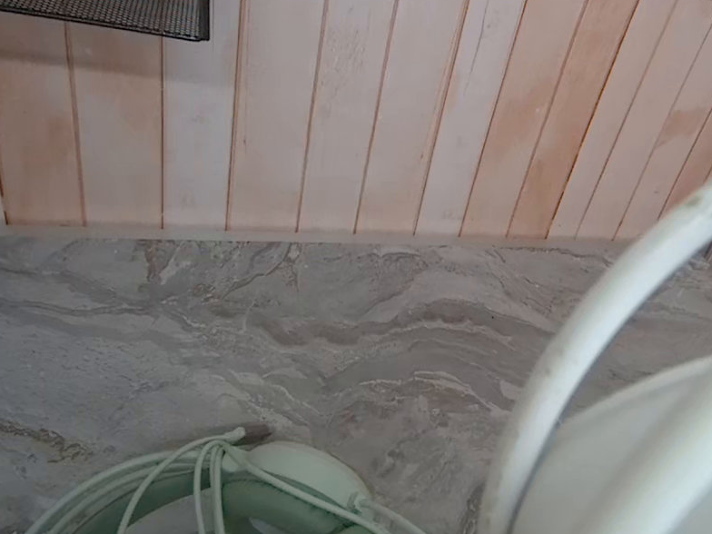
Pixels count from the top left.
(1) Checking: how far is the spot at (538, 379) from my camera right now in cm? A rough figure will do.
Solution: Approximately 8 centimetres
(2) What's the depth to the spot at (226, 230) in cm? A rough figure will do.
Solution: Approximately 75 centimetres
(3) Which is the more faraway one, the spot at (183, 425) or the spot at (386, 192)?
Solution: The spot at (386, 192)
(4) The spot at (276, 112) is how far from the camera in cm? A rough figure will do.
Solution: Approximately 68 centimetres
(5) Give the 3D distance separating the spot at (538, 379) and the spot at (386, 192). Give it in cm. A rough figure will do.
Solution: Approximately 69 centimetres
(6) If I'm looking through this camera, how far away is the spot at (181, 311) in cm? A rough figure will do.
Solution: Approximately 63 centimetres
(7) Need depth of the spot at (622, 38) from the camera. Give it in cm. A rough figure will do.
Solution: Approximately 68 centimetres
